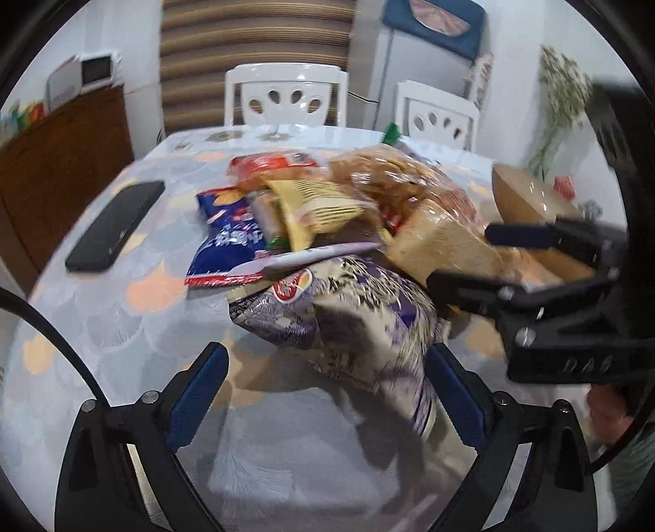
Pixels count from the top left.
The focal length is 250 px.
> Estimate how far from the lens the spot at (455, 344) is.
0.162 m
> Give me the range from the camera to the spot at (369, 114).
1.012 m
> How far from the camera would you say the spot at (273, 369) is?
0.138 m
